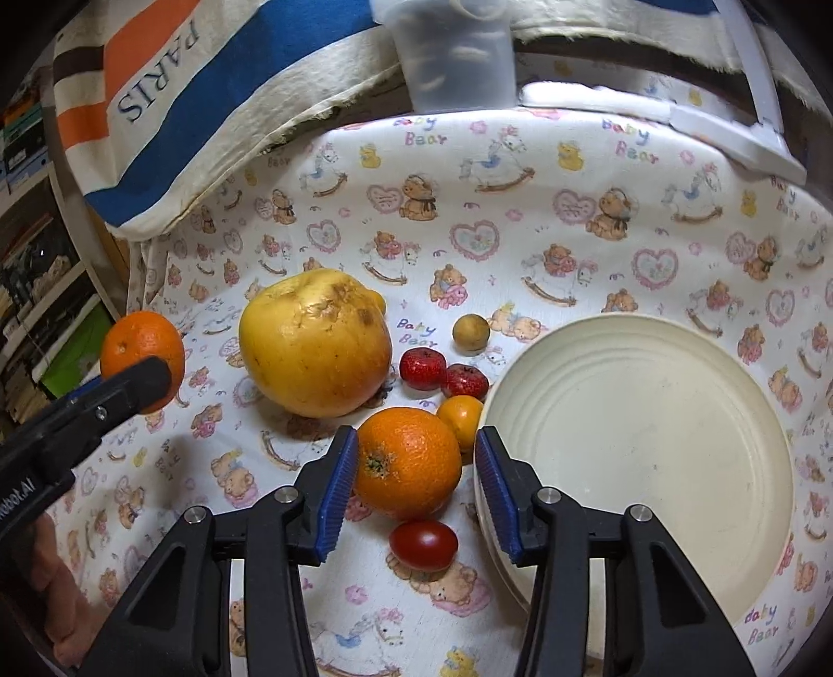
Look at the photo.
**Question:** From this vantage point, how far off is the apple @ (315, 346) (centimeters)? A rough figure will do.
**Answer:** 15 centimeters

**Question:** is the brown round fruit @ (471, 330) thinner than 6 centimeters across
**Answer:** yes

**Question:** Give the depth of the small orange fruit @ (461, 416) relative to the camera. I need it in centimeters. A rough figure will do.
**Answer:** 15 centimeters

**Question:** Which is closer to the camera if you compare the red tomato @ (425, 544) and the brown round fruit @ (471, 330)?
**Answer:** the red tomato

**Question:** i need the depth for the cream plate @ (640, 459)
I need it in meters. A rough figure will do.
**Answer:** 0.13 meters

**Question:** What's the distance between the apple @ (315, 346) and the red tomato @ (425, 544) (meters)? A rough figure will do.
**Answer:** 0.10 meters

